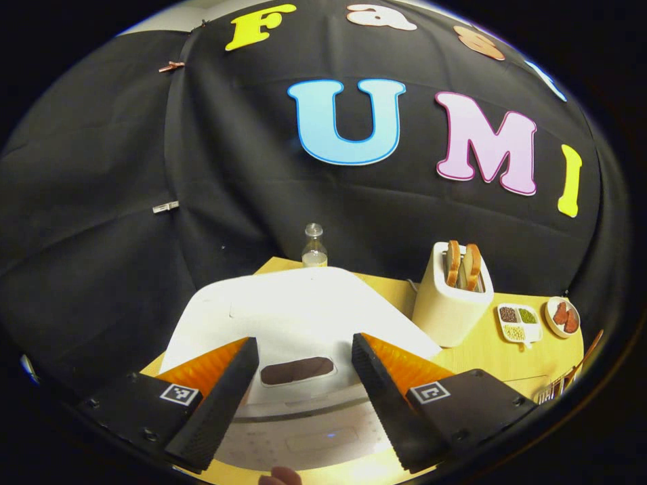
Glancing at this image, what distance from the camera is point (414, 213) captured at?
1.879 feet

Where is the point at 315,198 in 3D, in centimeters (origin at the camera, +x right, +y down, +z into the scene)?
(-2.2, -14.9, 62.8)

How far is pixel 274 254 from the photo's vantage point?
755 mm

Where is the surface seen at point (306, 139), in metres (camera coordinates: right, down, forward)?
(-0.041, -0.331, 0.552)

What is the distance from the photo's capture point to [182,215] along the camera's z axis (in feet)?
2.346

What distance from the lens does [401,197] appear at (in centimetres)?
56.4

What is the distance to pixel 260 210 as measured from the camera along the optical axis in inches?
26.62

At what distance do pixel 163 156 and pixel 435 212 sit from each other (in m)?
0.953

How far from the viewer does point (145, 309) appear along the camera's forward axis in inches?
23.95

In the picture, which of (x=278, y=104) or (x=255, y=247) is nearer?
(x=278, y=104)

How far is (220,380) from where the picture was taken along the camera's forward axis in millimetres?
79

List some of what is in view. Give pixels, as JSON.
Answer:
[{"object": "white rice cooker", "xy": [287, 311]}]

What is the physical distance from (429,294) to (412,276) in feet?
1.019

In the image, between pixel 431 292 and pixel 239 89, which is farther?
pixel 239 89

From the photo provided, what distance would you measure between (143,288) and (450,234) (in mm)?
1087

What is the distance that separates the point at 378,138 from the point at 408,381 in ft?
1.923

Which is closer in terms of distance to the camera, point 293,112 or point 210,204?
point 293,112

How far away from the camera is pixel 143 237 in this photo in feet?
1.930
